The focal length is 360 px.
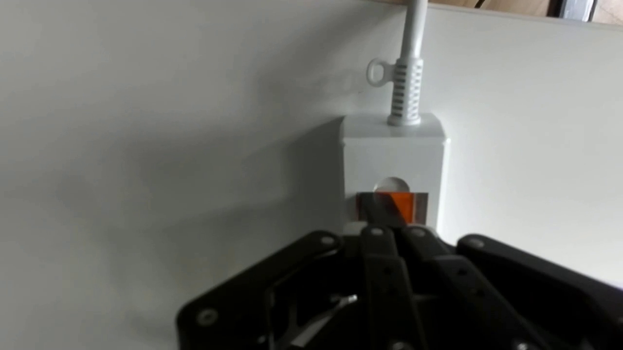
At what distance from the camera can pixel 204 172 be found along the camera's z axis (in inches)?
8.97

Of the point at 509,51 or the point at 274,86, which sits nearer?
the point at 509,51

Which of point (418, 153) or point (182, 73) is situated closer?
point (418, 153)

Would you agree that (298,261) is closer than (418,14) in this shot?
Yes

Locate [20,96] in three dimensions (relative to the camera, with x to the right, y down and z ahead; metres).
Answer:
(-0.180, -0.050, 0.220)

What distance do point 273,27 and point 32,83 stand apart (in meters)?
0.15

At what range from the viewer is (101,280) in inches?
11.21

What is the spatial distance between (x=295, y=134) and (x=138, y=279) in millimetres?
179

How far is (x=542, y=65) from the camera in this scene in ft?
0.56

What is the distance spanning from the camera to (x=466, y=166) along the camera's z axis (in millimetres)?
199

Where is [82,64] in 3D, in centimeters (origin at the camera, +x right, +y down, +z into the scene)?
(-13.3, -6.4, 20.6)

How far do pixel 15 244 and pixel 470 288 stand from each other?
0.33 metres

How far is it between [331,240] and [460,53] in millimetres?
118

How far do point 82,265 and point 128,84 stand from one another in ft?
0.52

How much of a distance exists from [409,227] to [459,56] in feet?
0.31

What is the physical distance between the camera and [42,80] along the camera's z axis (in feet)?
0.70

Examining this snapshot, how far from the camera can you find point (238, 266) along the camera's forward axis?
0.849 ft

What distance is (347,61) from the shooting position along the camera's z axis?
18.6cm

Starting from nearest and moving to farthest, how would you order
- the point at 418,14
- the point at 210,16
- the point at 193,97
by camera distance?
the point at 418,14
the point at 210,16
the point at 193,97

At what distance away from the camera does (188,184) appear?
9.20 inches

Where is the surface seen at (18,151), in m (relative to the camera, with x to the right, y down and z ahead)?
(-0.197, -0.017, 0.239)

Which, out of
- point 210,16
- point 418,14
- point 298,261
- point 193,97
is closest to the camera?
point 298,261

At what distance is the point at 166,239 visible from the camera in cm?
25.7
